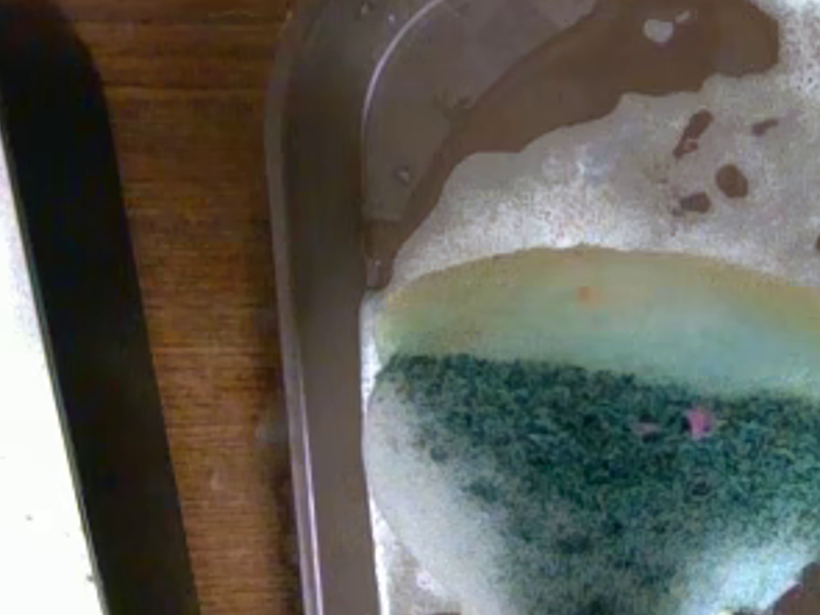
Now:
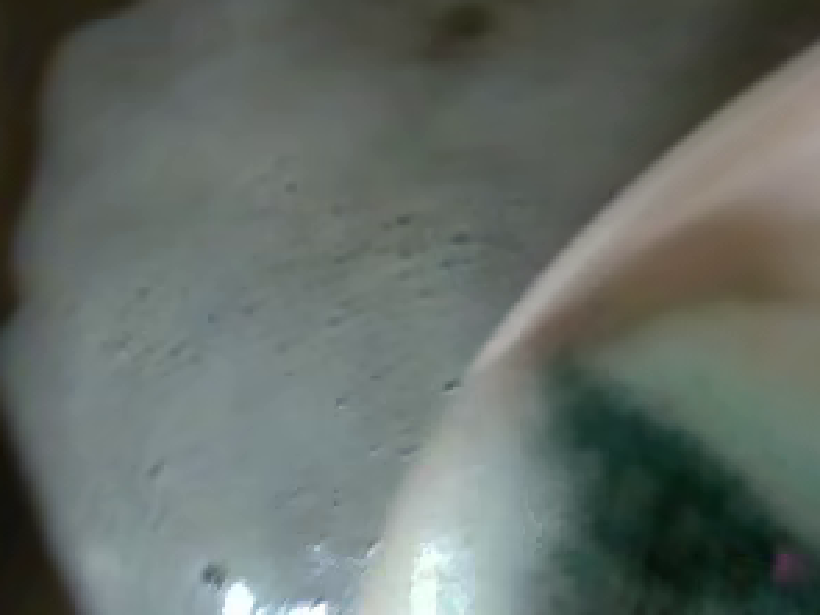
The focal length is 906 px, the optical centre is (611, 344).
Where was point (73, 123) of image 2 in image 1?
[463, 209]
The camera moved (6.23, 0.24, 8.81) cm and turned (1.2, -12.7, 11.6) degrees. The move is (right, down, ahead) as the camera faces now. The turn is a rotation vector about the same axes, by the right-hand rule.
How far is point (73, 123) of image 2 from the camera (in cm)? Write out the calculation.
In image 1: (463, 209)
Lens distortion: small
Corrected for the turn = (463, 209) rotated by (-1.2, 12.7, -11.6) degrees = (642, 242)
Shift in x = 642 - 73 = 569 px
Pixels from centre = 642 - 611 = 31 px
Depth = (focal length * move right - pixels from centre * move ahead) / shift = (906 * 6.23 - 31 * 8.81) / 569 = (5644.38 - 273.11) / 569 = 5371.27 / 569 = 9.4 cm
